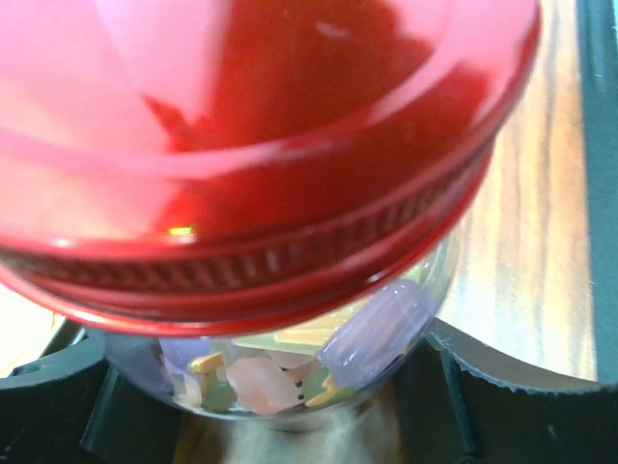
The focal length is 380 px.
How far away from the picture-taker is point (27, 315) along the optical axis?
0.497 ft

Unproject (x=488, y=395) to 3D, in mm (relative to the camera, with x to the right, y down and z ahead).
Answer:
(30, 28, 64)

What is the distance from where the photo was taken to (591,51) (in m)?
0.25

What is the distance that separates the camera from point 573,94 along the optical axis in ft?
0.69

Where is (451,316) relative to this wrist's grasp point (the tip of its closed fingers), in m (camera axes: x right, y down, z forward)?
(0.063, 0.008, 0.003)

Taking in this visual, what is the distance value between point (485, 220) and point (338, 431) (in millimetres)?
111

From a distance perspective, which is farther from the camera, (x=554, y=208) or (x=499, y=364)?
(x=554, y=208)

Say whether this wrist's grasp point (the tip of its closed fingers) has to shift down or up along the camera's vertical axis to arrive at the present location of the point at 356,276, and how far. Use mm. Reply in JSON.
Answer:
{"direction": "up", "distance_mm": 18}

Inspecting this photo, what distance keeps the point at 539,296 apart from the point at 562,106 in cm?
11.8

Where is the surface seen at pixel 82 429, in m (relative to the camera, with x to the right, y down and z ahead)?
(-0.043, 0.036, 0.068)

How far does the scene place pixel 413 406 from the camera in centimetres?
10.8

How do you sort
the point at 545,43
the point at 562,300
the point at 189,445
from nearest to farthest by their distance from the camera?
the point at 189,445
the point at 562,300
the point at 545,43

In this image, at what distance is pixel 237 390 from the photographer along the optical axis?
0.08 m

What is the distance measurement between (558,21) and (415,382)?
0.26 meters

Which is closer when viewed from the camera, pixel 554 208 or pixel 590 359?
pixel 590 359

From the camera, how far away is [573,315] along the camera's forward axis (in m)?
0.15

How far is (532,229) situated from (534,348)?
0.179 feet

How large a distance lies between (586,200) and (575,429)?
0.554 ft

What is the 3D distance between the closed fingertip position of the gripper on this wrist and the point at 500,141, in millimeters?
136

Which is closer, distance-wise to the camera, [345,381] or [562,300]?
[345,381]

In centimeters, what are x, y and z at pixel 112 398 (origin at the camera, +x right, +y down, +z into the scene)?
(-4.3, 3.4, 7.8)

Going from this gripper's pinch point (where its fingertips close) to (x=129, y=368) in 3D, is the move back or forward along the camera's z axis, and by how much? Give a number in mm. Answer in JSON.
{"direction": "back", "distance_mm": 63}

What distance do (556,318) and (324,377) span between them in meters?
0.12

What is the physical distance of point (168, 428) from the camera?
4.34 inches

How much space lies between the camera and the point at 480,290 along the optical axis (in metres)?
0.16

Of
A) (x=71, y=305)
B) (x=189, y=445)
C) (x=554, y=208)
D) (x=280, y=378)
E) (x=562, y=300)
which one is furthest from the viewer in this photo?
(x=554, y=208)

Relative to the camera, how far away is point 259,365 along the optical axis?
75mm
